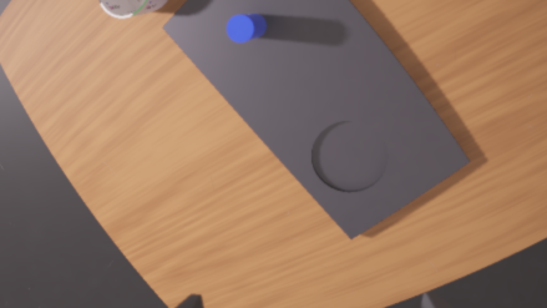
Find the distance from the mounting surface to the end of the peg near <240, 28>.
around 3.2 cm
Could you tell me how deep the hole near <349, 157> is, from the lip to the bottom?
around 0.3 cm
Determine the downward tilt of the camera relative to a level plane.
around 65 deg
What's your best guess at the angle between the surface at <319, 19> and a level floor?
around 0 deg
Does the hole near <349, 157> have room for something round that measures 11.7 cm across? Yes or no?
no
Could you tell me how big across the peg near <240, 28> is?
around 1.6 cm
